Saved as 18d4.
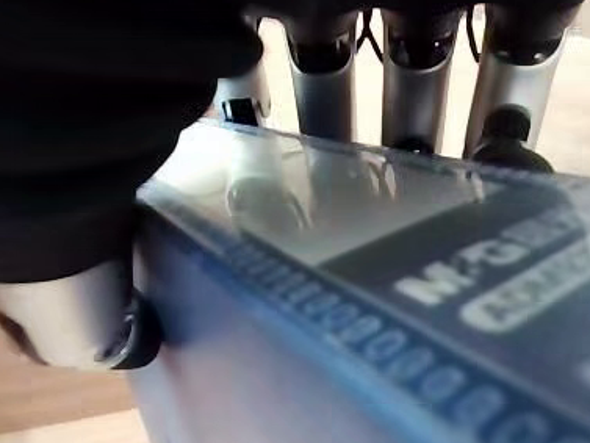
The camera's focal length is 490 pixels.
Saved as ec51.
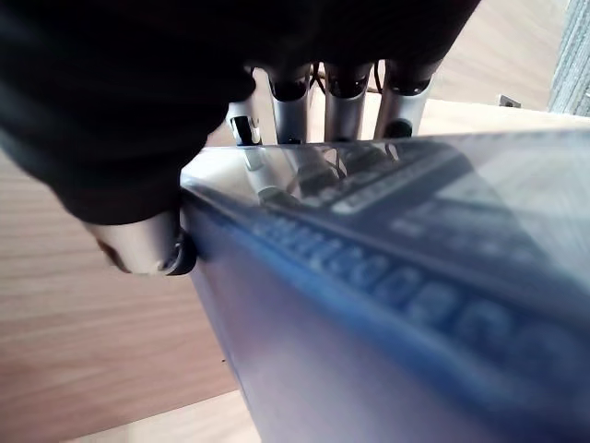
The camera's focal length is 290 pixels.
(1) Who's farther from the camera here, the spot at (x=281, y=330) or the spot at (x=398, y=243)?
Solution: spot at (x=281, y=330)
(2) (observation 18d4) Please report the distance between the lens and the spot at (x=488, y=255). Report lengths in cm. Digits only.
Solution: 6.1
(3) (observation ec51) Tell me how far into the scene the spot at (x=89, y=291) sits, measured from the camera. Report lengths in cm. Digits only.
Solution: 27.0
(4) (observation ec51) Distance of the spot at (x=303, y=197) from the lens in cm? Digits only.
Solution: 7.2
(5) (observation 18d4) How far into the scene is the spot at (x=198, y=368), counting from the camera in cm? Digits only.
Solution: 9.1
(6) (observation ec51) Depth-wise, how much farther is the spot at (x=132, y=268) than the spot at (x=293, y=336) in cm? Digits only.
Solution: 2.3
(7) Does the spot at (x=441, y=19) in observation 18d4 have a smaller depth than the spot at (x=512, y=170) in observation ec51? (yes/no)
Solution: no
